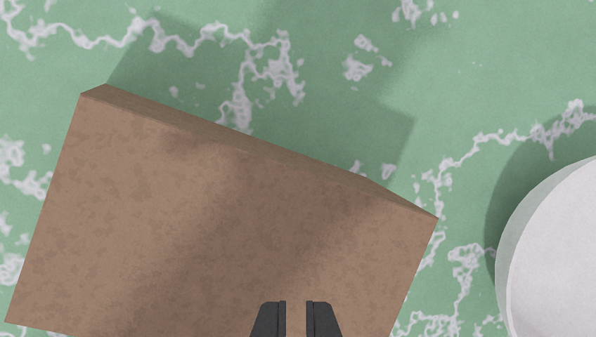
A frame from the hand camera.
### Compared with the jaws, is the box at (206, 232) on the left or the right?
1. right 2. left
2. left

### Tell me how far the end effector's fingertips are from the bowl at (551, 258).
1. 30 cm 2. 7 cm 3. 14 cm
1. 30 cm

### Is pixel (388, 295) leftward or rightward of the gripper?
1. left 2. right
2. right

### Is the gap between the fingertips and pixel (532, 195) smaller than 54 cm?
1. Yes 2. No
1. Yes

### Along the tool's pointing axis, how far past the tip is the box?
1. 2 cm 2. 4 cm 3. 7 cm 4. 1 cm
3. 7 cm

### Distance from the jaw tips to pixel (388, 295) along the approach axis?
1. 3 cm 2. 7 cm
2. 7 cm

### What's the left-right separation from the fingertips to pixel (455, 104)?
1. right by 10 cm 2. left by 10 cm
1. right by 10 cm

